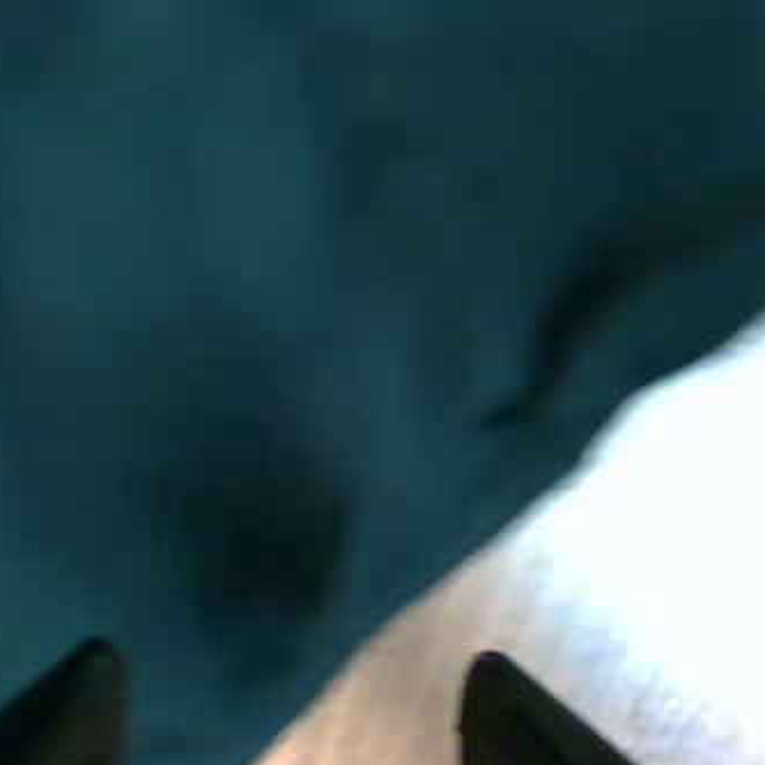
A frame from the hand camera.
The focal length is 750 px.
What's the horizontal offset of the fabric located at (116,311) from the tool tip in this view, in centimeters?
4 centimeters to the left.

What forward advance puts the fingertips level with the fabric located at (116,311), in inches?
3 inches.

